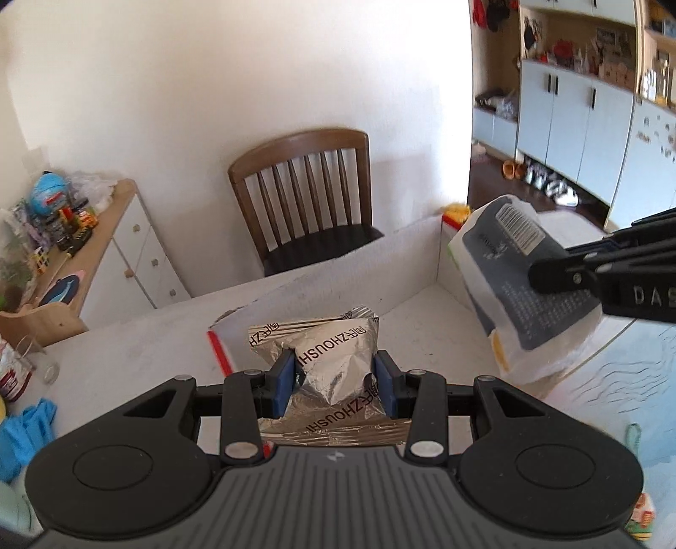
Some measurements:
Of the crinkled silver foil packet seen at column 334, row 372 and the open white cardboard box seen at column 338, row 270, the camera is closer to the crinkled silver foil packet.
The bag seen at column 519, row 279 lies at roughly 0.162 meters from the camera.
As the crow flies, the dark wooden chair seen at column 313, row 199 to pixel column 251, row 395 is 1.020 meters.
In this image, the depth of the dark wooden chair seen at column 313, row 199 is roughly 1.056 meters.
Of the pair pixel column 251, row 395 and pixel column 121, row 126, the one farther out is pixel column 121, row 126.
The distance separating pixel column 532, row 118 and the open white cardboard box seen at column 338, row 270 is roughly 2.497 meters.
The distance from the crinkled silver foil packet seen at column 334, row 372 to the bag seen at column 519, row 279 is 0.119 meters.
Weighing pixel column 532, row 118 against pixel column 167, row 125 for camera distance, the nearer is pixel column 167, row 125.
